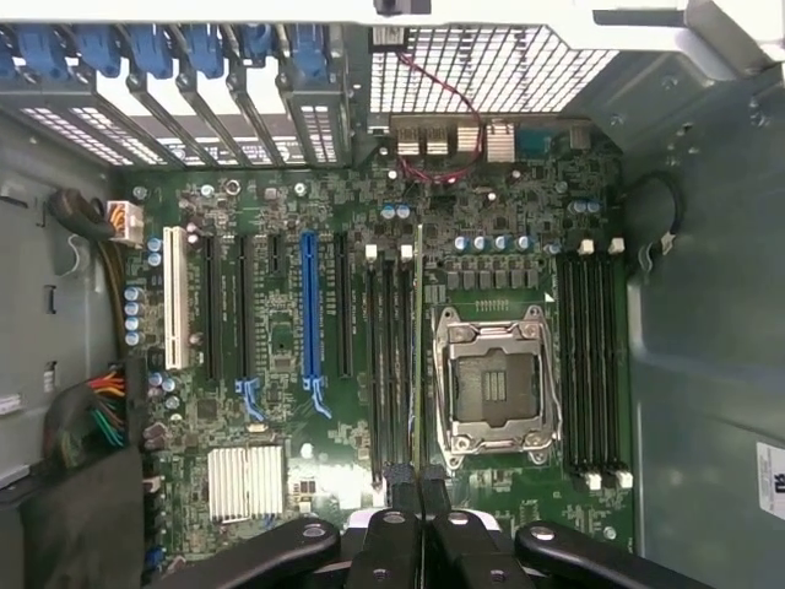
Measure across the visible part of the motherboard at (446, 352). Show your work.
Real span ~ 30.5 cm
Edge pixels: (148, 363), (625, 347)
Apparent span = sqrt((625 - 148)**2 + (363 - 347)**2) = 477 px
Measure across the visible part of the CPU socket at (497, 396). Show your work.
Real span ~ 8.3 cm
Edge pixels: (492, 322), (501, 452)
Apparent span = sqrt((501 - 492)**2 + (452 - 322)**2) = 130 px
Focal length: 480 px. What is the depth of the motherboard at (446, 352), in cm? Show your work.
Depth = focal length * real span / apparent span = 480 * 30.5 / 477 = 30.7 cm
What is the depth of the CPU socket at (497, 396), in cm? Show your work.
Depth = focal length * real span / apparent span = 480 * 8.3 / 130 = 30.6 cm
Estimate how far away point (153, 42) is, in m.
0.183
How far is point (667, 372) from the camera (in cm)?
28.3
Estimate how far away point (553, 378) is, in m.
0.314
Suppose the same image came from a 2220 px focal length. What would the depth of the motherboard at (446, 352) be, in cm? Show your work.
Depth = focal length * real span / apparent span = 2220 * 30.5 / 477 = 141.9 cm
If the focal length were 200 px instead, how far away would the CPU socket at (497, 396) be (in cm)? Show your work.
Depth = focal length * real span / apparent span = 200 * 8.3 / 130 = 12.8 cm
